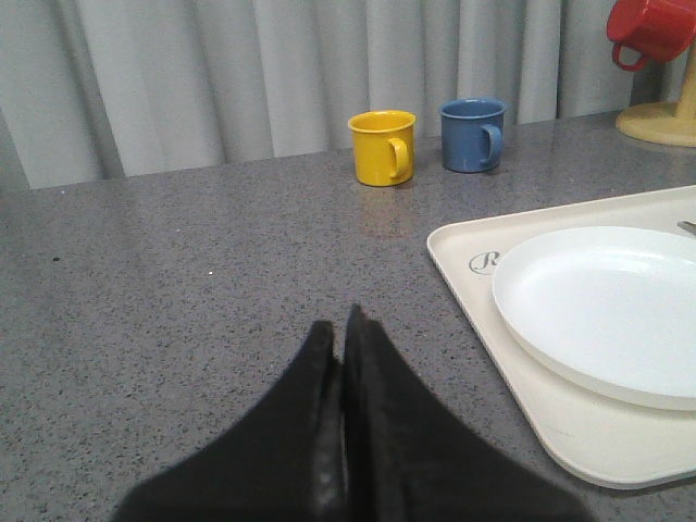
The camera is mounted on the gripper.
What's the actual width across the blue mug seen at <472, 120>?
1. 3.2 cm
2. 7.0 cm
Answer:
2.
